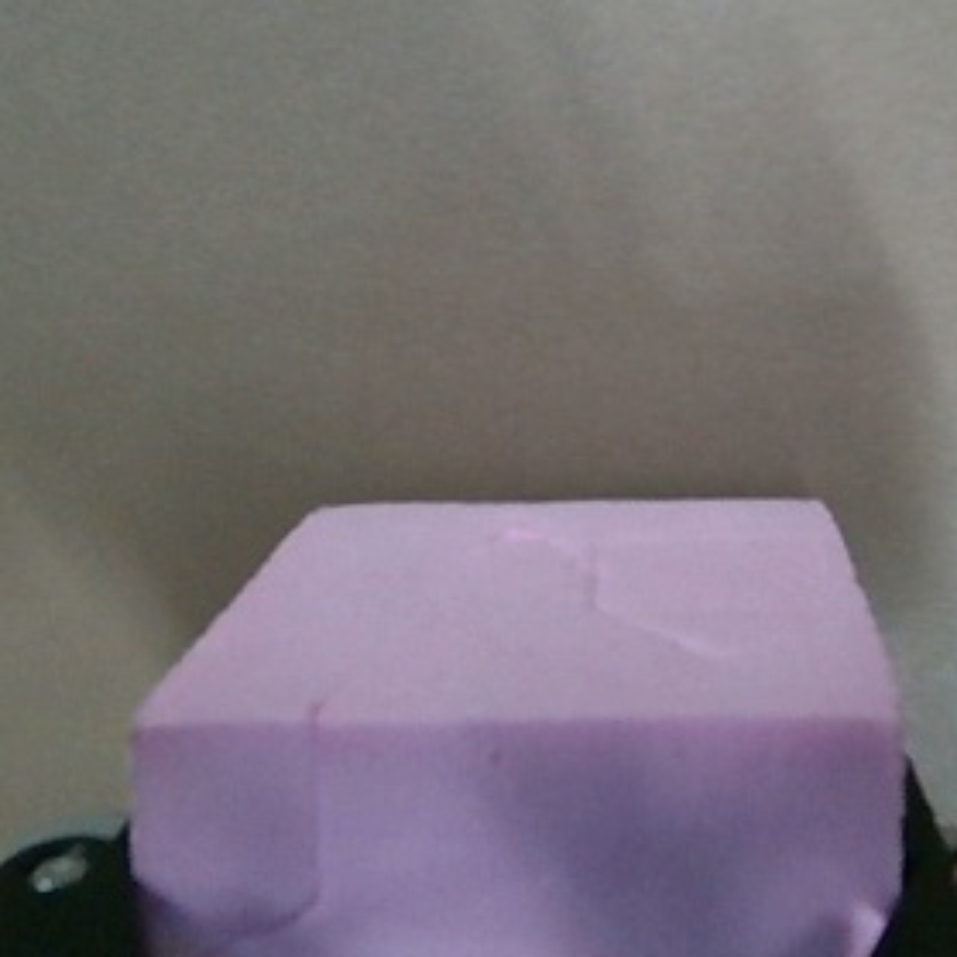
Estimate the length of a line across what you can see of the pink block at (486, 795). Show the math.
True size ~ 6.2 cm
Opposite edges: (135, 795), (900, 795)
Size in pixels = 900 - 135 = 765 px
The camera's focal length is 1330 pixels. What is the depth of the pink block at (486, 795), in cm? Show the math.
Depth = focal length * true size / size in pixels = 1330 * 6.2 / 765 = 10.8 cm
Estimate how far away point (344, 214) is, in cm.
16.8
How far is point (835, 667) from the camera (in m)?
0.11
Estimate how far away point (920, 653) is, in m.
0.17
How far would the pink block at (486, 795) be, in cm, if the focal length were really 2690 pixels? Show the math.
Depth = focal length * true size / size in pixels = 2690 * 6.2 / 765 = 21.8 cm
